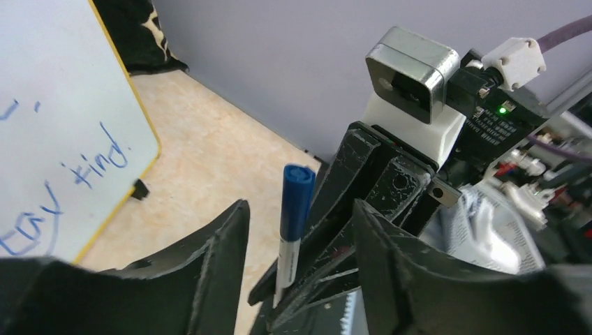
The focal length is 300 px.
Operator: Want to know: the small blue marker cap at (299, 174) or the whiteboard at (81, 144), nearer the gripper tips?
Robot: The answer is the small blue marker cap.
